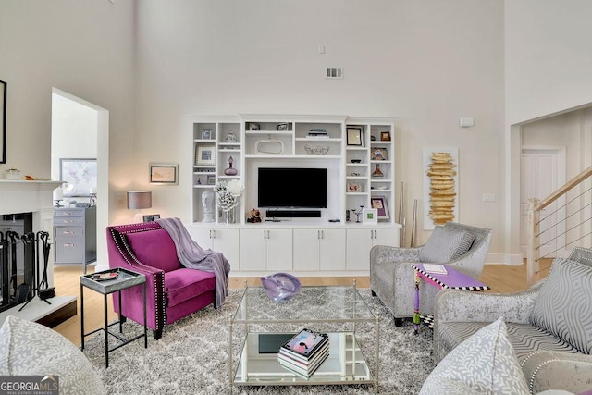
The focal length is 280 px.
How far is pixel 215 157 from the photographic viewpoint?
4.36m

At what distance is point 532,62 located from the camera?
13.5 feet

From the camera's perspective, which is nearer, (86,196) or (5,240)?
(5,240)

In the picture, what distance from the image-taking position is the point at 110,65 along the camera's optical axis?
393cm

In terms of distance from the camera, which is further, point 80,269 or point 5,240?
point 80,269

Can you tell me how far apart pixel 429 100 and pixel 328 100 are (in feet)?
5.47

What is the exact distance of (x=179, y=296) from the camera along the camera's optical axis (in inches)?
95.0

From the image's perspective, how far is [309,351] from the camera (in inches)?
67.8

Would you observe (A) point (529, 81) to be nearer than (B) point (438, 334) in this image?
No

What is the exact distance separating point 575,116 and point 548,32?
175 centimetres

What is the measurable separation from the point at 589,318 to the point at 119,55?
5551mm

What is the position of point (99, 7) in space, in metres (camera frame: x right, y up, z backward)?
(-2.63, 2.54, -3.75)

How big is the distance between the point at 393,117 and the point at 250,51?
2501 millimetres

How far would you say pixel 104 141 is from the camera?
12.9 ft

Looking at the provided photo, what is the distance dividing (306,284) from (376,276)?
1019 mm

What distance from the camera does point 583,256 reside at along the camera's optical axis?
1639 millimetres

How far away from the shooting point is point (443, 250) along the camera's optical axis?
8.96ft

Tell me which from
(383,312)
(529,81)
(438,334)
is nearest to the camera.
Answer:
(438,334)

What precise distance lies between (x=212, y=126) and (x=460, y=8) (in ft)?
14.7

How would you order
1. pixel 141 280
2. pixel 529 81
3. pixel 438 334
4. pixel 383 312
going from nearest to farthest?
1. pixel 438 334
2. pixel 141 280
3. pixel 383 312
4. pixel 529 81

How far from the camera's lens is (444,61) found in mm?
4609

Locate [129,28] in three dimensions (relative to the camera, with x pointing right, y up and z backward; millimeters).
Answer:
(-2594, 2630, -4348)

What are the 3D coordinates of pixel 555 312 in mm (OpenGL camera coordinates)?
(1354, -599, -1461)
